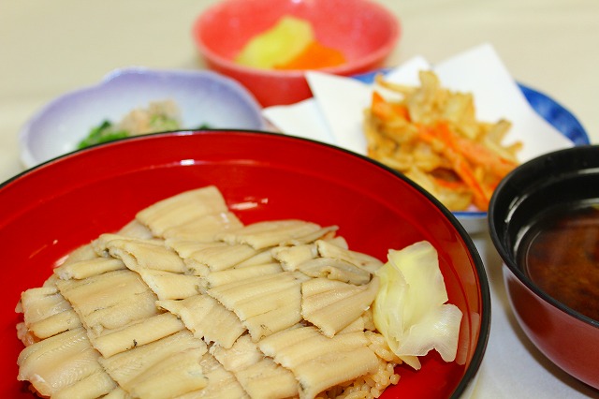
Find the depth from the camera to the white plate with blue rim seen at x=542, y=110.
502 millimeters
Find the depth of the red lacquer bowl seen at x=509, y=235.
387 millimeters
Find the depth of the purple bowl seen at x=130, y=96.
536 millimeters
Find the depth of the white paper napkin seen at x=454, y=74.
530 millimeters
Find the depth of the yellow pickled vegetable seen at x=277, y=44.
575 millimeters
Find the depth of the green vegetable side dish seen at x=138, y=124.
507 millimeters
